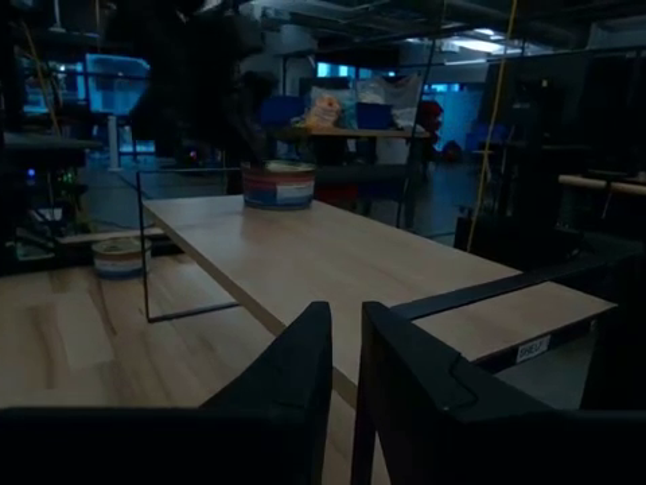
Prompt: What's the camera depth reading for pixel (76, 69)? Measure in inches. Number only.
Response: 126.4

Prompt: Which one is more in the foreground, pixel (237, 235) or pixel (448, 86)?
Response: pixel (237, 235)

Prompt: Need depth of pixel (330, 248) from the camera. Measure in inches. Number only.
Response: 13.4

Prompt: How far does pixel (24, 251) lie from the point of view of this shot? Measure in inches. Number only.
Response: 25.9

